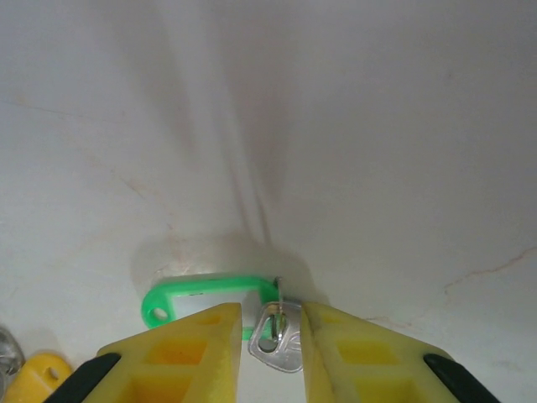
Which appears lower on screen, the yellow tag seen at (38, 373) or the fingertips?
the yellow tag seen at (38, 373)
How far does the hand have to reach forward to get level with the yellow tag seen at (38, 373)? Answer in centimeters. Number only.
1.1
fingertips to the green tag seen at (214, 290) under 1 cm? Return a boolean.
false
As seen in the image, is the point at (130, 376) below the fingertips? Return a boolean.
true
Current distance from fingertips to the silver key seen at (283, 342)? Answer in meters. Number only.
0.019
